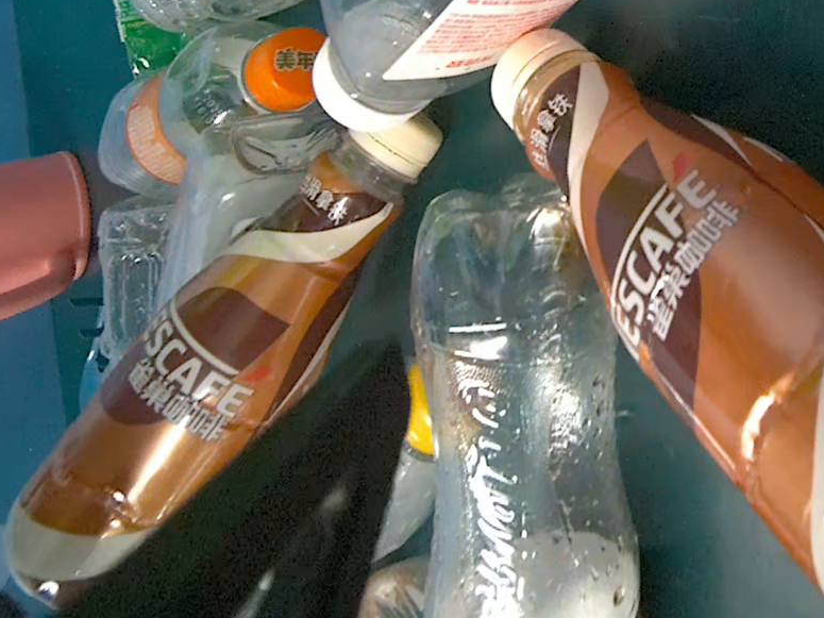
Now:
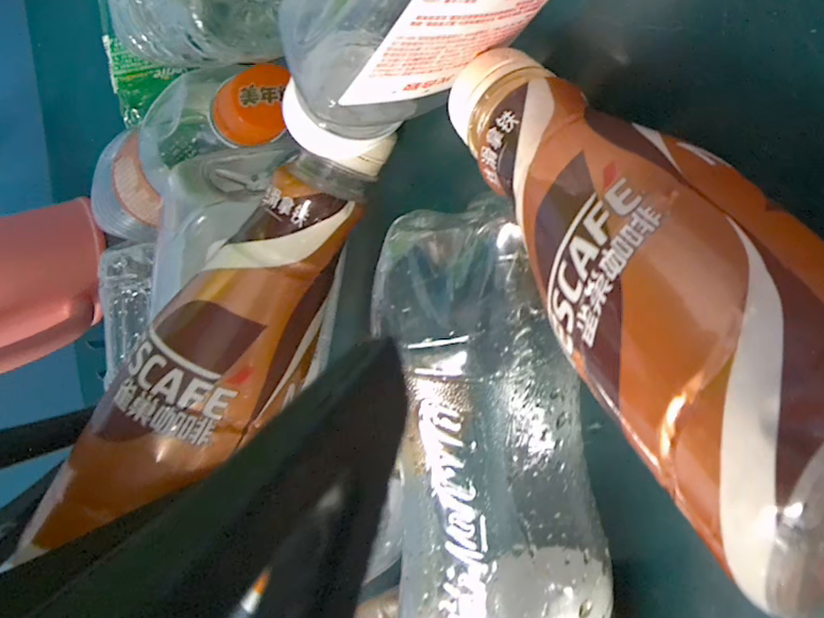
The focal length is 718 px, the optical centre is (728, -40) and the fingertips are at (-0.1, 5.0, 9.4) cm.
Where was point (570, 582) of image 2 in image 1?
[605, 569]
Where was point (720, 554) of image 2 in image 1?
[804, 558]
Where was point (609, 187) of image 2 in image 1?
[681, 179]
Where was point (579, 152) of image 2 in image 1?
[643, 142]
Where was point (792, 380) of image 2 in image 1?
out of view
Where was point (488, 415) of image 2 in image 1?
[528, 401]
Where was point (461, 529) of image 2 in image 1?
[500, 514]
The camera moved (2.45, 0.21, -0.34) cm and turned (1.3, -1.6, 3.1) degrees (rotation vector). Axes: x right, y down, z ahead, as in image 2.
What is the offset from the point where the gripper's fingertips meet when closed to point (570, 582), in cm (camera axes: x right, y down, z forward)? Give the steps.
In image 1: (605, 569)
Lens distortion: small
Without the rotation = (605, 569) rotated by (-1.3, 1.6, -3.1) degrees = (657, 601)
Parallax in x = 657 − 570 = 87 px
Pixels from centre = 657 − 728 = -71 px
Depth = (focal length × move right − pixels from centre × move ahead) / parallax = (718 × 2.45 − (-71) × (-0.34)) / 87 = (1759.1 − 24.14) / 87 = 1734.96 / 87 = 19.9 cm
Right of the camera ≈ -4.4 cm
Down from the camera ≈ 16.2 cm
Offset = (right, down, depth) − fingertips = (-4.4, 16.2, 19.9) − (-0.1, 5.0, 9.4) = (-4.3, 11.2, 10.5) cm
Would closing now pinch that exact spot? no
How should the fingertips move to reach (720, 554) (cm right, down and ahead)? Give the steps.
In image 1: (804, 558)
Lens distortion: small
Without the rotation = (804, 558) rotated by (-1.3, 1.6, -3.1) degrees = (860, 583)
Parallax in x = 860 − 720 = 140 px
Pixels from centre = 860 − 728 = 132 px
Depth = (focal length × move right − pixels from centre × move ahead) / parallax = (718 × 2.45 − 132 × (-0.34)) / 140 = (1759.1 − (-44.88)) / 140 = 1803.98 / 140 = 12.9 cm
Right of the camera ≈ -0.2 cm
Down from the camera ≈ 10.0 cm
Offset = (right, down, depth) − fingertips = (-0.2, 10.0, 12.9) − (-0.1, 5.0, 9.4) = (-0.1, 5.0, 3.5) cm
Would closing now pinch that exact spot? no
